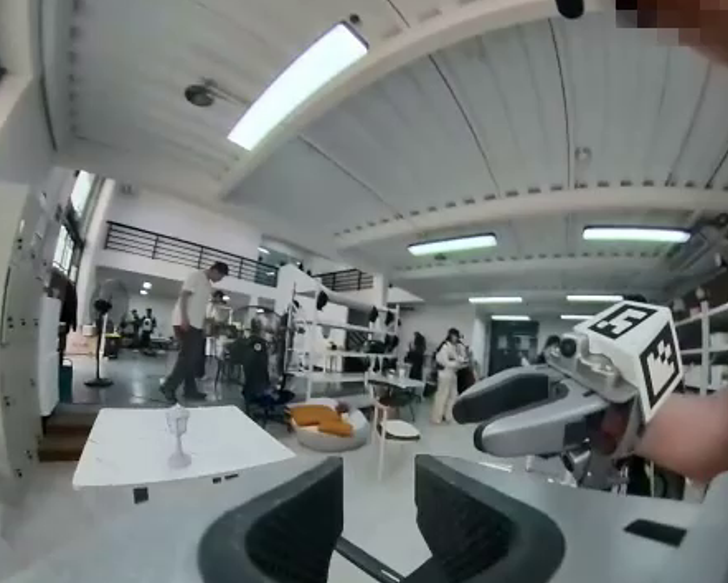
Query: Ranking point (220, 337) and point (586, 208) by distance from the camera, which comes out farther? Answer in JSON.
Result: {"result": "point (220, 337)"}
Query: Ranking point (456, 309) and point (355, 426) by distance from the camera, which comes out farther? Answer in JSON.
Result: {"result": "point (456, 309)"}
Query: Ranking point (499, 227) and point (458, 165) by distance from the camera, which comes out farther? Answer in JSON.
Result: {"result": "point (499, 227)"}
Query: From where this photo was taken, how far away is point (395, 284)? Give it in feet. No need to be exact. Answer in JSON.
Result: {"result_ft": 16}
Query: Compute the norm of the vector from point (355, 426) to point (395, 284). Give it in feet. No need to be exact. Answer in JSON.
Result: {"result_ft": 10}
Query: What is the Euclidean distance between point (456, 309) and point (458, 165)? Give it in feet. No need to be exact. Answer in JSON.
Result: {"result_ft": 10}
